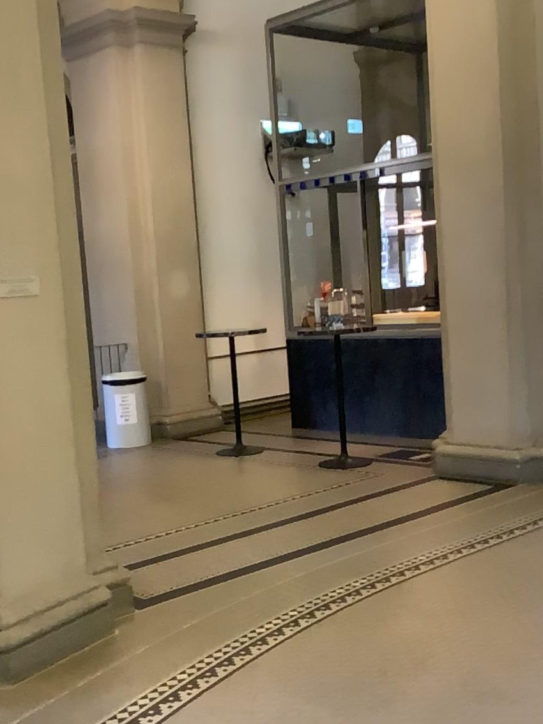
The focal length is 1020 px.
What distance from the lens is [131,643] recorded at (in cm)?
436

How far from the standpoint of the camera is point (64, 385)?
4.46 meters

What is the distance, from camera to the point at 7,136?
419 cm

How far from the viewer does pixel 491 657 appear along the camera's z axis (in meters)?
3.98
